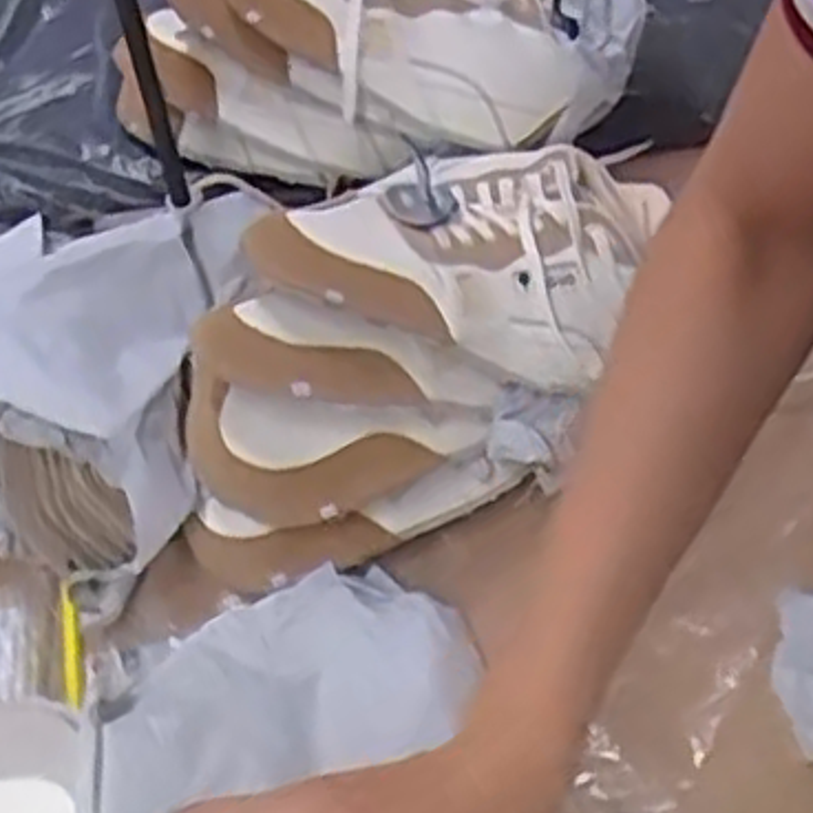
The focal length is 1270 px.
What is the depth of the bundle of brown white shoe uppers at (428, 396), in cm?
62.6
